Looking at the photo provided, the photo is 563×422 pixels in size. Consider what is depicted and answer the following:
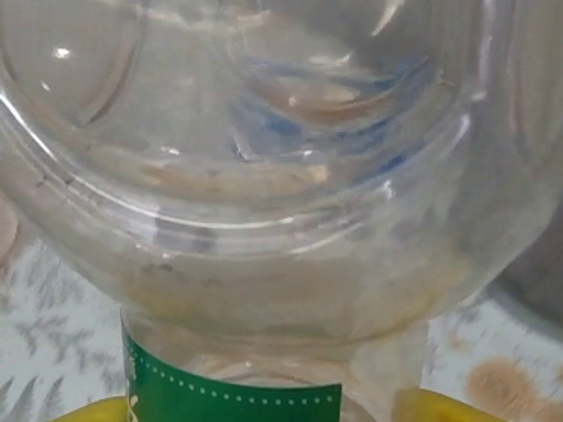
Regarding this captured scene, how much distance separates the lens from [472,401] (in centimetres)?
40.8

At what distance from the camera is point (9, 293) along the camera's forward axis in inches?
18.83

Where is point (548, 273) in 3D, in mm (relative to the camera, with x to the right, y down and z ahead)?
(177, 42, 400)

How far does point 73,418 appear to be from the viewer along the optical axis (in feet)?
0.270

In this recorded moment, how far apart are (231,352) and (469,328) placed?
1.401 ft

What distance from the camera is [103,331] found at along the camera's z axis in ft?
1.484

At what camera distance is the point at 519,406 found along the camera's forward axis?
404mm

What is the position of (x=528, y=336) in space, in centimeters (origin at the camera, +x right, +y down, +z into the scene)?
(18.0, 9.1, 44.0)

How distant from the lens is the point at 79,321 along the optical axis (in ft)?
1.507

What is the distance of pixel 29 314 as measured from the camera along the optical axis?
1.522ft

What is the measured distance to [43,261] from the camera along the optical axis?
0.499 metres

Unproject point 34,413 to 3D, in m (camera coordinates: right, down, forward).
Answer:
(-0.174, 0.143, 0.409)

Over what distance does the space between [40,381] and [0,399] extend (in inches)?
1.14

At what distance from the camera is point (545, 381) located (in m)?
0.416
